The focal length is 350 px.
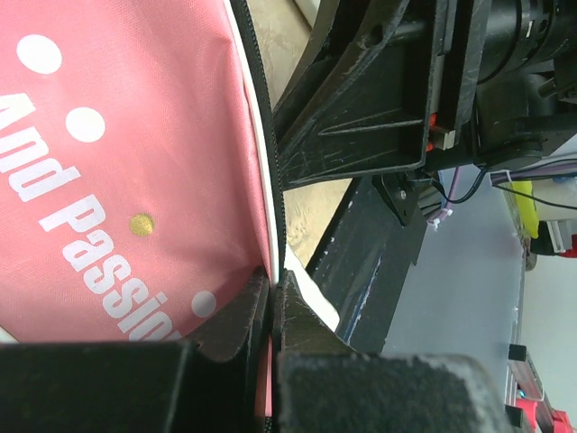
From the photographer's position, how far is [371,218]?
12.94 inches

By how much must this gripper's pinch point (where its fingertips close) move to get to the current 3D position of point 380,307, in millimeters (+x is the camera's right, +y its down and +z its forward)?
(87, 56, 172)

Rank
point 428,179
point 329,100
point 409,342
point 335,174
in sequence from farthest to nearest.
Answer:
point 428,179
point 409,342
point 335,174
point 329,100

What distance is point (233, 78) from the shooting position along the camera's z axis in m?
0.11

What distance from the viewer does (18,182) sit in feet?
0.37

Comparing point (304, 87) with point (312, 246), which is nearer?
point (304, 87)

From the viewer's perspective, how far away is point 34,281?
0.376 ft

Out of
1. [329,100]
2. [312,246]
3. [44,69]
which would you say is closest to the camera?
[44,69]

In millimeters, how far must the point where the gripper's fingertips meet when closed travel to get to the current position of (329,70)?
97

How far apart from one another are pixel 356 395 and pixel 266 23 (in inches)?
10.90

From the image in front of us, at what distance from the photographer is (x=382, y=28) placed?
0.14 meters

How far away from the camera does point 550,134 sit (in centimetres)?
28.7

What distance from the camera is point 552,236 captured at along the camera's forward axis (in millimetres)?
1184

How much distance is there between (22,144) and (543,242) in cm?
148.3

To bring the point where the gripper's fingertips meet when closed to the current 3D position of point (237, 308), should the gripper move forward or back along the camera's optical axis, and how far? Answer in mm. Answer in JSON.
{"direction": "back", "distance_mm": 49}

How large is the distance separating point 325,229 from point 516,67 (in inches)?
6.43

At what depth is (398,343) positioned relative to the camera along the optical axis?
337mm

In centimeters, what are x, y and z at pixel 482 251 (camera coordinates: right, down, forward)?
(31.1, 5.2, 57.7)

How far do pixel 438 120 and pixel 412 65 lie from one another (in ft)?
0.10

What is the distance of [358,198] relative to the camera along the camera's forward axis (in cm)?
31.8

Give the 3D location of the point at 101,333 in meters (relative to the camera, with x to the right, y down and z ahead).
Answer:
(-0.068, 0.040, 0.123)

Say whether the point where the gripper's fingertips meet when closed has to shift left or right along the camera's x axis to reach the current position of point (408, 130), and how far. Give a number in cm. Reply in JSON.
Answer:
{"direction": "right", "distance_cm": 6.4}

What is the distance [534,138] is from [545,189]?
0.60m

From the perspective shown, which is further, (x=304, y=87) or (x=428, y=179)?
(x=428, y=179)

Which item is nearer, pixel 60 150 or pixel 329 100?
pixel 60 150

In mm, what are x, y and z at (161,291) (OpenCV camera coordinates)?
(-49, 27, 130)

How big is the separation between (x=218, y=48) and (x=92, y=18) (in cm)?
4.5
